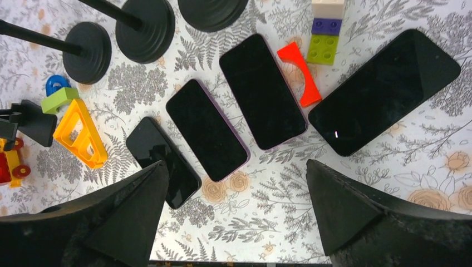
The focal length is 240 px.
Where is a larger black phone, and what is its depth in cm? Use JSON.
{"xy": [384, 92], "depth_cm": 26.4}
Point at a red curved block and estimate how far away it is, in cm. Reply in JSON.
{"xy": [305, 74], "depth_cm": 27.9}
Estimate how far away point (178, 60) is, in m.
0.373
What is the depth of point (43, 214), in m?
0.069
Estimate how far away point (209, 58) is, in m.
0.353
